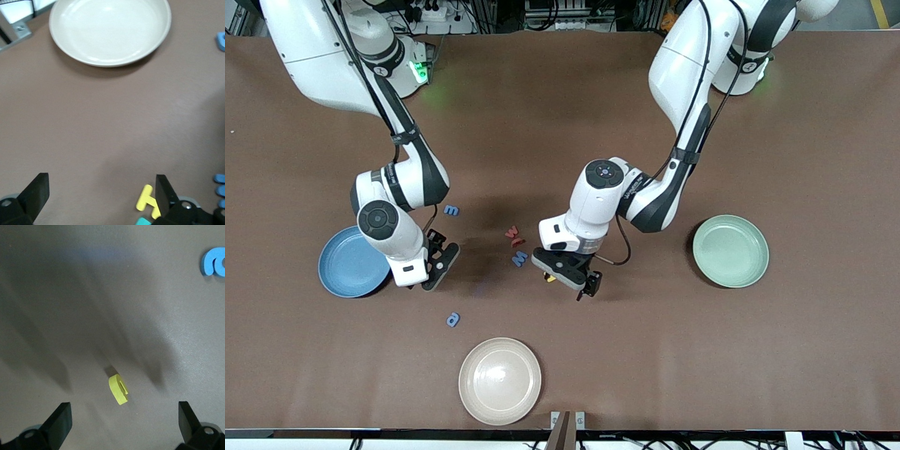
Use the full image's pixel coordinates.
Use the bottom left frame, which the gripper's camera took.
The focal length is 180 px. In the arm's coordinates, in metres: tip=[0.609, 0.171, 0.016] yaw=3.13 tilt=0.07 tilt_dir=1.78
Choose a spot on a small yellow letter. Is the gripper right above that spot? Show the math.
Small yellow letter: at (118, 389)
Where the gripper would land: (125, 404)
Offset right in the picture ≈ -0.006 m
Offset up in the picture ≈ 0.015 m
Picture right, in the arm's axes = (cos(yaw), sin(yaw)) = (cos(3.13), sin(3.13)) = (-1.000, 0.012)
Picture up, in the arm's axes = (-sin(yaw), cos(yaw)) = (-0.012, -1.000)
Move = offset right × picture right + offset up × picture up = -0.006 × (-1.000, 0.012) + 0.015 × (-0.012, -1.000) = (0.006, -0.015) m
Goal = tip + move = (0.609, 0.171) + (0.006, -0.015) = (0.615, 0.156) m
Distance to move = √(0.006² + (-0.015)²) = 0.016 m
Lined up (within 0.02 m)? 0.016 < 0.02, so yes
